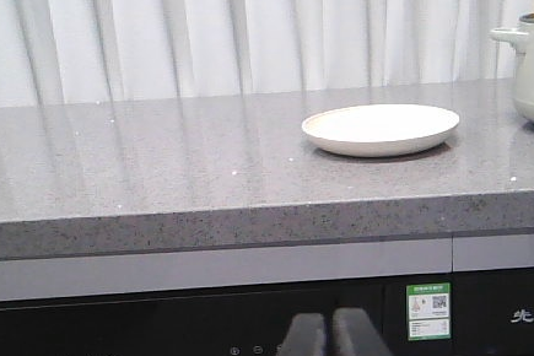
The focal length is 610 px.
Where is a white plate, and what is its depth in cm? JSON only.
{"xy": [362, 130], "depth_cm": 81.5}
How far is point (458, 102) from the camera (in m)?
0.982
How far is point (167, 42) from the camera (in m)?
1.166
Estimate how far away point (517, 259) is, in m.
0.615
